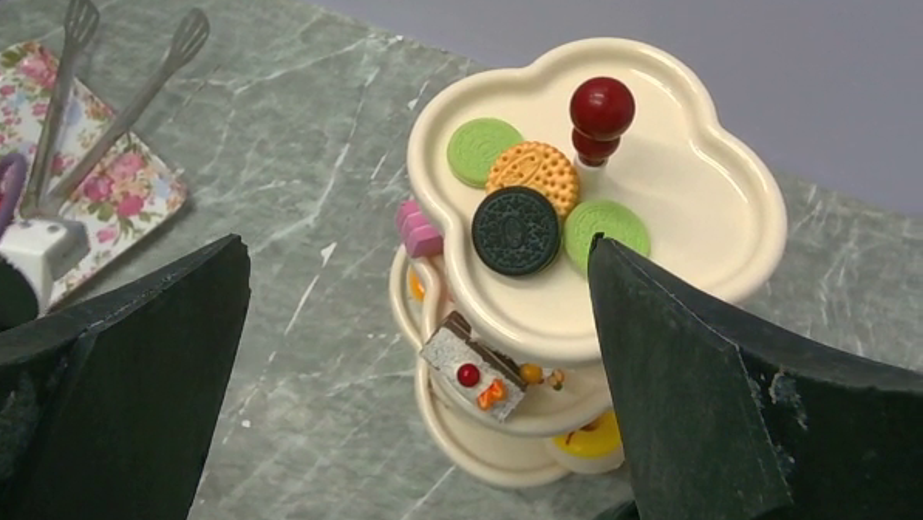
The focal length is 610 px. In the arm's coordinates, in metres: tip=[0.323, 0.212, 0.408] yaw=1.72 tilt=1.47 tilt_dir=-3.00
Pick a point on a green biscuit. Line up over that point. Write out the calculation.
Green biscuit: pixel (478, 143)
Spot straight below the gripper: (414, 477)
Gap right in the image ≈ 0.033 m
Gap up in the image ≈ 0.144 m
Image right, in the arm's axes = (cos(yaw), sin(yaw)) = (cos(1.72), sin(1.72)) = (-0.149, 0.989)
Image up, in the arm's axes = (-sin(yaw), cos(yaw)) = (-0.989, -0.149)
Move = gap right · image right + gap up · image up = 0.033 · (-0.149, 0.989) + 0.144 · (-0.989, -0.149) = (-0.147, 0.011) m
Goal = tip + move = (0.323, 0.212) + (-0.147, 0.011) = (0.176, 0.223) m
Length of the move = √((-0.147)² + 0.011²) = 0.147 m
Lined up before moving (within 0.02 m)? 0.147 ≥ 0.02, so no
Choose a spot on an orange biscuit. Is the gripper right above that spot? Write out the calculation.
Orange biscuit: pixel (537, 166)
Spot straight below the gripper: (414, 477)
Gap right in the image ≈ 0.061 m
Gap up in the image ≈ 0.114 m
Image right, in the arm's axes = (cos(yaw), sin(yaw)) = (cos(1.72), sin(1.72)) = (-0.149, 0.989)
Image up, in the arm's axes = (-sin(yaw), cos(yaw)) = (-0.989, -0.149)
Move = gap right · image right + gap up · image up = 0.061 · (-0.149, 0.989) + 0.114 · (-0.989, -0.149) = (-0.122, 0.043) m
Goal = tip + move = (0.323, 0.212) + (-0.122, 0.043) = (0.201, 0.255) m
Length of the move = √((-0.122)² + 0.043²) = 0.129 m
Lined up (within 0.02 m)? 0.129 ≥ 0.02, so no
